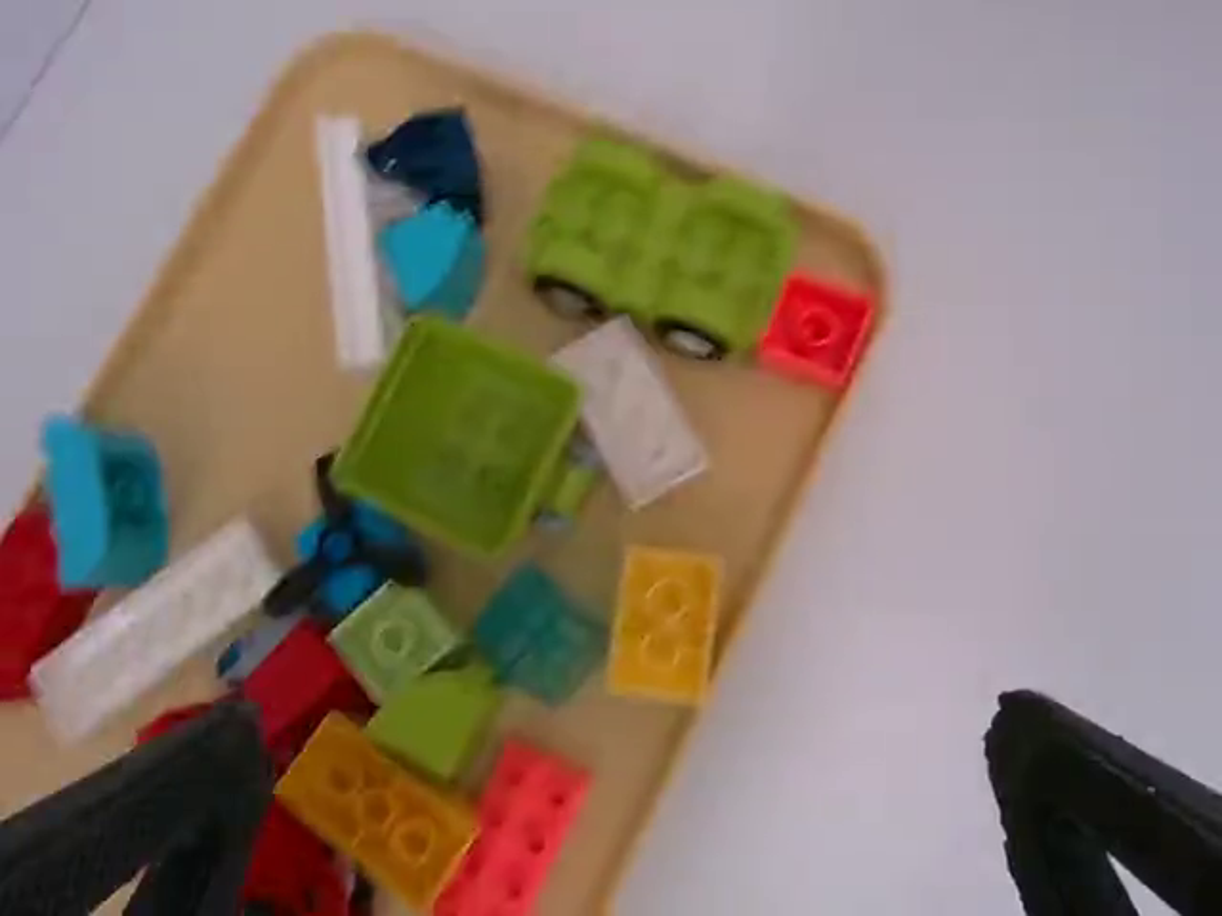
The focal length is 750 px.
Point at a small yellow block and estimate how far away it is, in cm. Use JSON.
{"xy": [667, 623], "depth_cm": 24.5}
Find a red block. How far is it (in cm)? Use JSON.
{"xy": [820, 331], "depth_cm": 26.1}
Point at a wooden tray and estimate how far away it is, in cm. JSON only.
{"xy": [231, 373], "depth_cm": 30.1}
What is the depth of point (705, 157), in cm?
30.1
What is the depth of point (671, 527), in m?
0.273
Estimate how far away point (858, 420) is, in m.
0.277
